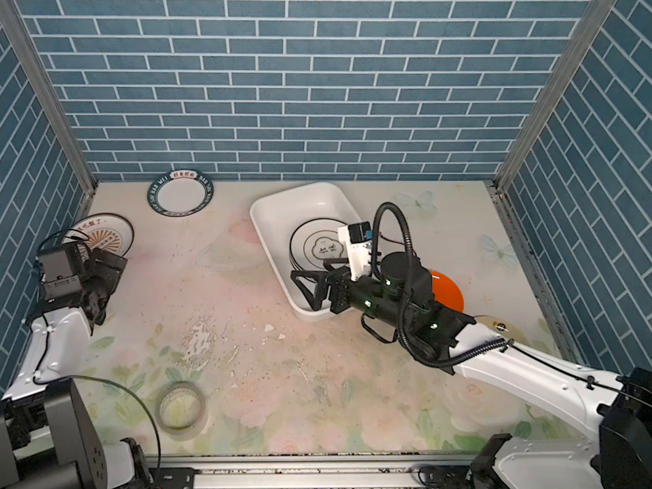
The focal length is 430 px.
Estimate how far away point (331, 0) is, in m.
0.90
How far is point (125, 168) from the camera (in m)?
1.27
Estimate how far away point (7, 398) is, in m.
0.45
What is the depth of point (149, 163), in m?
1.24
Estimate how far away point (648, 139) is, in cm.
78.9
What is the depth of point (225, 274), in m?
1.06
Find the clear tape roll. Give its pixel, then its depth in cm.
(181, 408), 84.8 cm
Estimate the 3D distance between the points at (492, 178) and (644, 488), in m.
1.00
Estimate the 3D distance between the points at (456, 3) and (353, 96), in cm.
28.8
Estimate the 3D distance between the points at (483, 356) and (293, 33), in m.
0.74
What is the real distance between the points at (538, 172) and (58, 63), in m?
1.22
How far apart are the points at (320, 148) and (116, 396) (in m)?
0.78
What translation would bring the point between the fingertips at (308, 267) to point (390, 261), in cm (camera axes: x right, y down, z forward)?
10.9, -2.5, -15.6
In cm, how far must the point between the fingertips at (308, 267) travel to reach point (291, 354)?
24.3
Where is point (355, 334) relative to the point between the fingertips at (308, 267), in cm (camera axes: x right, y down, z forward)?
11.4, 16.5, 16.7
